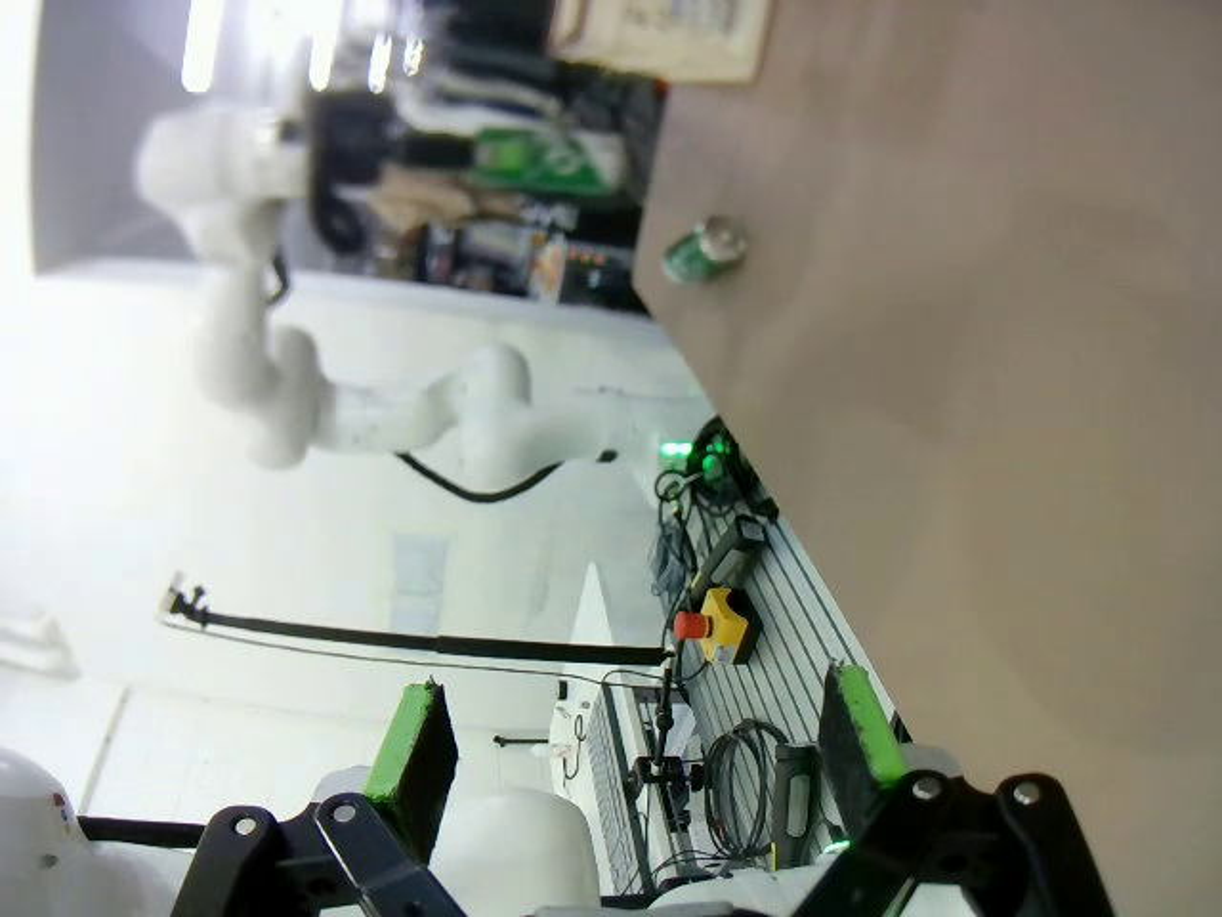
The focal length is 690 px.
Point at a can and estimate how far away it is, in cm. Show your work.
Location: (711, 249)
Edge pixels: (691, 233), (721, 273)
Size in pixels = sqrt((721 - 691)^2 + (273 - 233)^2) = 50 px
Real size ≈ 5.4 cm
Depth = focal length * real size / size in pixels = 690 * 5.4 / 50 = 74.5 cm
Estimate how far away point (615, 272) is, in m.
2.030
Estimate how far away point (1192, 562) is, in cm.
20.1
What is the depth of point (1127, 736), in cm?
21.6
